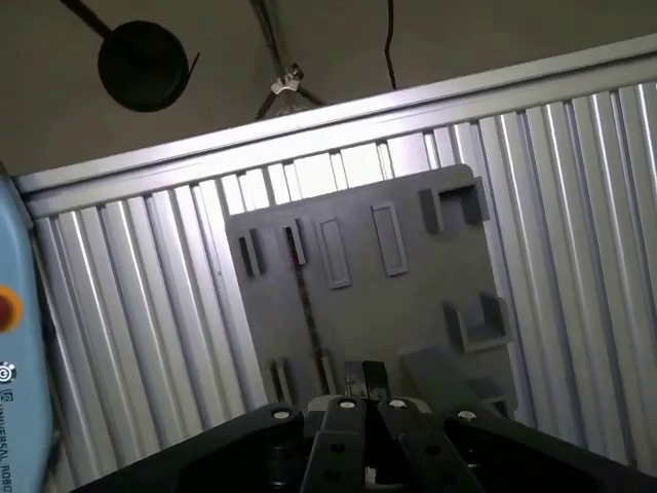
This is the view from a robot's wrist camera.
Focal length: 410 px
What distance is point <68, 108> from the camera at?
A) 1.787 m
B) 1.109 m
B
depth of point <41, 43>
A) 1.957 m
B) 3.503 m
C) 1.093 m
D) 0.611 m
C
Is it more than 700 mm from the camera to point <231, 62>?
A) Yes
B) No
A
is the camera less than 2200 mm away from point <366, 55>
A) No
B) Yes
B
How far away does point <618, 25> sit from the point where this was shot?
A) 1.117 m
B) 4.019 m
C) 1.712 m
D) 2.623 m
A
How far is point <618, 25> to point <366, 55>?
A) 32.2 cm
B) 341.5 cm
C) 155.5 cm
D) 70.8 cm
D
